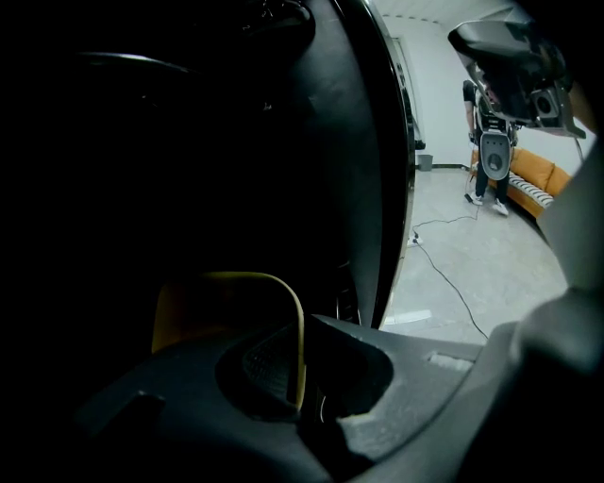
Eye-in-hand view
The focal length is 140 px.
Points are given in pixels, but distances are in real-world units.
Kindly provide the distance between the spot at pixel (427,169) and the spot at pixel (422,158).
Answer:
Estimated: 0.7 feet.
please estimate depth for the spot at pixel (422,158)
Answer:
I'd estimate 6.6 feet.
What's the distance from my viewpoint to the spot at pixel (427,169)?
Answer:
Maybe 6.8 feet.
